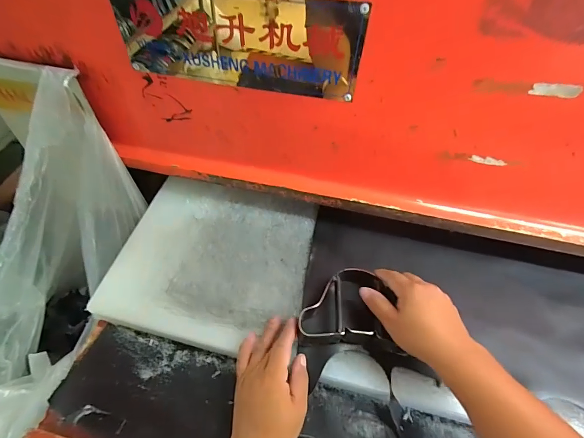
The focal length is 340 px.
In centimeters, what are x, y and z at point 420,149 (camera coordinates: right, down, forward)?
(15.7, -8.5, 42.6)

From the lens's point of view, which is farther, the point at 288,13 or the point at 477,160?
the point at 477,160

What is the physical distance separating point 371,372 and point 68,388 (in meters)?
0.353

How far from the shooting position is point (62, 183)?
489 mm

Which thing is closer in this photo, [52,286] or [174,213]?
[174,213]

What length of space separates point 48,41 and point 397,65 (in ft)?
1.392

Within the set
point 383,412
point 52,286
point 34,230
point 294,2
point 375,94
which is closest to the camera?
point 294,2

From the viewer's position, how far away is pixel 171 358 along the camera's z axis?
17.55 inches

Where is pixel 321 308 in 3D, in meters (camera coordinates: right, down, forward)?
(0.039, 0.119, 0.459)

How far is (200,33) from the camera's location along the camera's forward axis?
0.369 m

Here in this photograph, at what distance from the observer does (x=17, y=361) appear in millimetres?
570

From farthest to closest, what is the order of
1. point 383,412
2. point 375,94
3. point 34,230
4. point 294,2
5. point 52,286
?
point 52,286
point 34,230
point 383,412
point 375,94
point 294,2

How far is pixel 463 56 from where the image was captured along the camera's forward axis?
33.4cm

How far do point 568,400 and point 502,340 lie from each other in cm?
8.5

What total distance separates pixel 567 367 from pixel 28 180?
747 millimetres

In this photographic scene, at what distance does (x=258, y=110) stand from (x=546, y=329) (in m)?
0.471

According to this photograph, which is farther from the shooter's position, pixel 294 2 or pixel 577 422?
pixel 577 422

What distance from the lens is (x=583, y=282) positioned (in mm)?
506

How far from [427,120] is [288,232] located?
0.250 metres

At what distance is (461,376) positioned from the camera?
0.333 metres

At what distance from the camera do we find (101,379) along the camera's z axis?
0.404 metres

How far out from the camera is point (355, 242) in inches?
21.20

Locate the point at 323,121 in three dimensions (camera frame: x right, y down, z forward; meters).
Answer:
(0.038, -0.123, 0.430)
